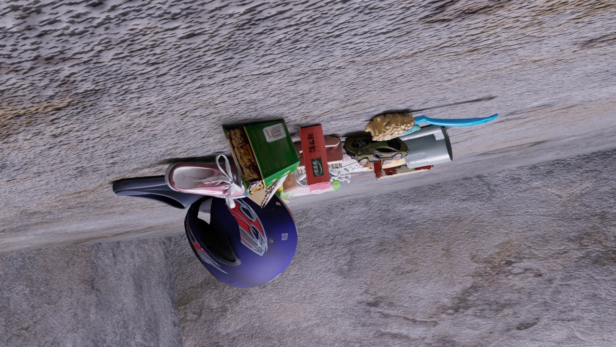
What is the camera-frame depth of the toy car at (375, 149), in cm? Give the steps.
Opposite edges: (346, 153), (404, 142)
True size parallel to the image plane ≈ 13.0 cm
Size in the image = sqrt((404 - 346)^2 + (153 - 142)^2) = 59 px
Focal length ≈ 440 px
Distance = focal length * true size / size in the image = 440 * 13.0 / 59 = 96.9 cm
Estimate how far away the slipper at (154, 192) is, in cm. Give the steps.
Opposite edges: (116, 180), (199, 199)
True size parallel to the image plane ≈ 21.2 cm
Size in the image = sqrt((199 - 116)^2 + (199 - 180)^2) = 85 px
Distance = focal length * true size / size in the image = 440 * 21.2 / 85 = 109.7 cm
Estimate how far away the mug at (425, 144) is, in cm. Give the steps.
Opposite edges: (404, 157), (451, 146)
True size parallel to the image plane ≈ 11.5 cm
Size in the image = sqrt((451 - 404)^2 + (157 - 146)^2) = 48 px
Distance = focal length * true size / size in the image = 440 * 11.5 / 48 = 105.4 cm
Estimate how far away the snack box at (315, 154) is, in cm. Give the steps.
Opposite edges: (310, 125), (320, 190)
True size parallel to the image plane ≈ 12.4 cm
Size in the image = sqrt((320 - 310)^2 + (190 - 125)^2) = 66 px
Distance = focal length * true size / size in the image = 440 * 12.4 / 66 = 82.7 cm
